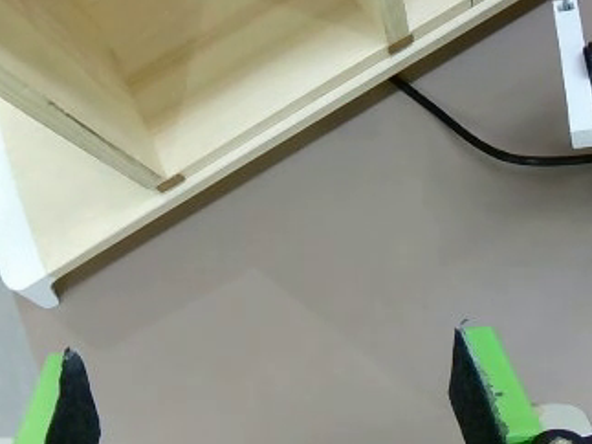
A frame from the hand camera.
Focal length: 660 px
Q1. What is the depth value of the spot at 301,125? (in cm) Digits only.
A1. 47.1

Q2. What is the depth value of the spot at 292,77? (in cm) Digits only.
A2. 46.0

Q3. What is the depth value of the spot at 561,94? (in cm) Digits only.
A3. 47.5

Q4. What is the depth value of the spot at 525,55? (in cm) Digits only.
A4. 48.9

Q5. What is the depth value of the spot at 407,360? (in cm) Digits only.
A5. 46.3

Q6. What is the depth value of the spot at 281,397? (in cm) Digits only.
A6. 48.1

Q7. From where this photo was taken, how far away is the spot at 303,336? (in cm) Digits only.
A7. 48.7

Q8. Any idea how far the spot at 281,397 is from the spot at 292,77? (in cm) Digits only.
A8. 23.2

